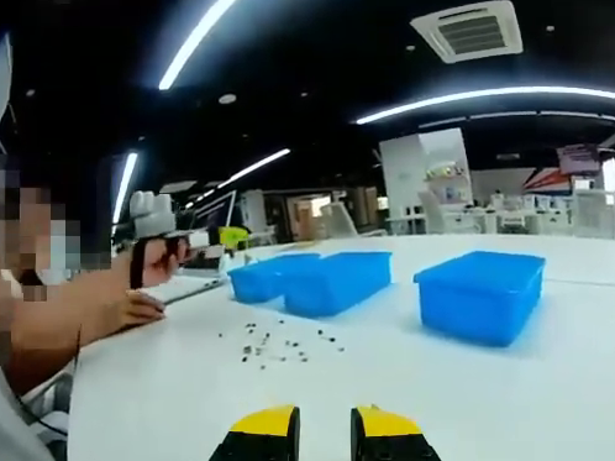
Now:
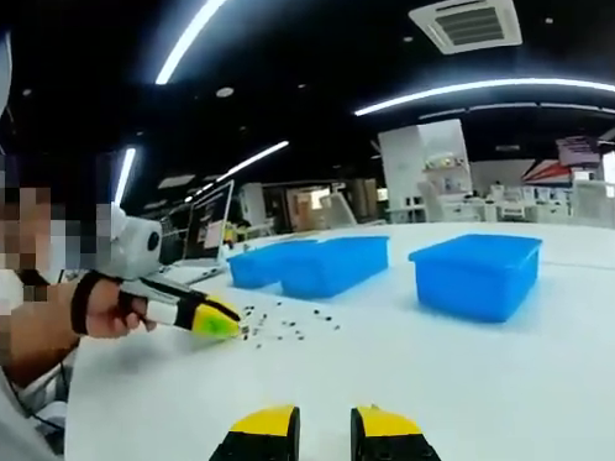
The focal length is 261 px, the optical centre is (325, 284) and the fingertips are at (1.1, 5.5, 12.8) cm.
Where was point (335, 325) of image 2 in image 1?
[339, 347]
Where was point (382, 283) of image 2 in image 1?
[384, 301]
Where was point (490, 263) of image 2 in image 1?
[495, 285]
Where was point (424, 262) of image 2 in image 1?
[428, 284]
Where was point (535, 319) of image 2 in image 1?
[538, 341]
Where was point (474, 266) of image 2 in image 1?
[479, 287]
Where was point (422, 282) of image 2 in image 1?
[427, 304]
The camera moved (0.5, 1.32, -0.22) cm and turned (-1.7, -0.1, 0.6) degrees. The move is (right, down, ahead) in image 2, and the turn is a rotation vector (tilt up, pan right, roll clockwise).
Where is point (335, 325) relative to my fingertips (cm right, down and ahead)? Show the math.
Match in image 1: (339, 347)
Lens distortion: small
Corrected for the turn = (339, 347) rotated by (1.7, 0.1, -0.6) degrees = (340, 339)
Disparity in y = 339 - 325 = 14 px
Pixels from centre = 339 - 284 = 55 px
Depth = (focal length * move down - pixels from centre * move ahead) / disparity = (261 * 1.32 - 55 * (-0.22)) / 14 = (344.52 - (-12.1)) / 14 = 356.62 / 14 = 25.5 cm
Right of the camera = (x - centre x) * depth / focal length = (335 - 325) * 25.5 / 261 = 1.0 cm
Down from the camera = (y - centre y) * depth / focal length = (325 - 284) * 25.5 / 261 = 4.0 cm
Offset = (right, down, depth) - fingertips = (1.0, 4.0, 25.5) - (1.1, 5.5, 12.8) = (-0.1, -1.5, 12.7) cm
Between the fingers? no
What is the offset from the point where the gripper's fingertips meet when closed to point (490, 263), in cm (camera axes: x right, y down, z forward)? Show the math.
Match in image 1: (495, 285)
Lens distortion: too large to triangulate
Depth ≈ 19.2 cm
Right of the camera ≈ 14.2 cm
Down from the camera ≈ -1.8 cm
Offset = (right, down, depth) - fingertips = (14.2, -1.8, 19.2) - (1.1, 5.5, 12.8) = (13.1, -7.3, 6.4) cm
Between the fingers? no
